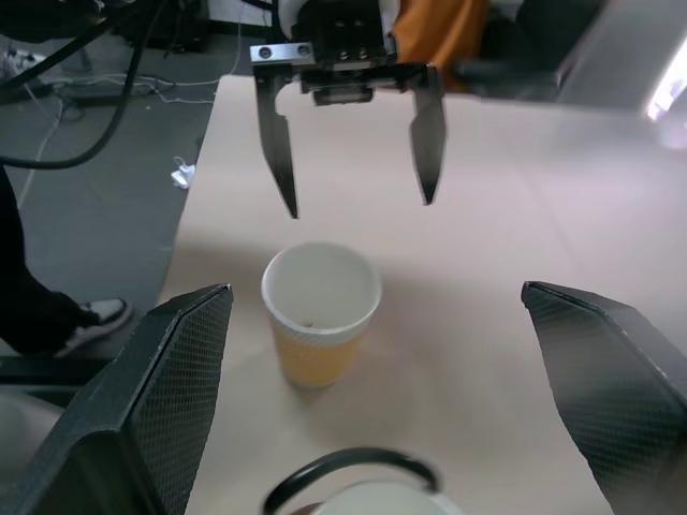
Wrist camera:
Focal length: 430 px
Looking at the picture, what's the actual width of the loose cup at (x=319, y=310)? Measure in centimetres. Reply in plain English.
The span of the loose cup at (x=319, y=310) from edge to edge is 6.6 cm.
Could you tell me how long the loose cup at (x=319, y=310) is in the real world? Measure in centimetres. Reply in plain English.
Lengthwise, the loose cup at (x=319, y=310) comes in at around 9.5 cm.
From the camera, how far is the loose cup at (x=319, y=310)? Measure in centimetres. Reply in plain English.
The distance between the lens and the loose cup at (x=319, y=310) is 31.3 cm.
